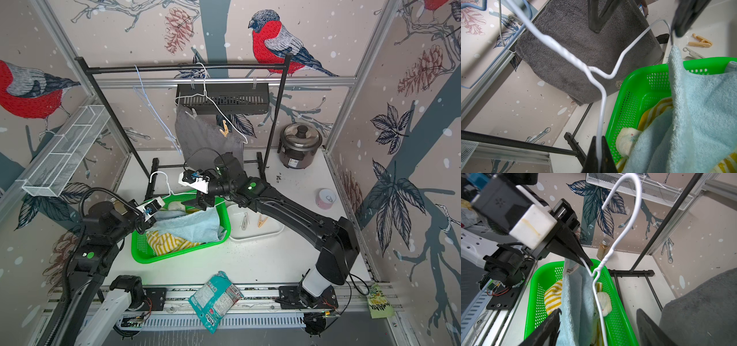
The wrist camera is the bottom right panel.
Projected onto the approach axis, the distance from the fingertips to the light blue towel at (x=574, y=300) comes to 113 millimeters.
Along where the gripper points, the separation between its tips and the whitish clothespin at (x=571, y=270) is 134 millimeters.
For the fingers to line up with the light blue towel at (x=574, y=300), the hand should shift 62 millimeters to the left.
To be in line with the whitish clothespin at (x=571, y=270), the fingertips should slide 66 millimeters to the left.
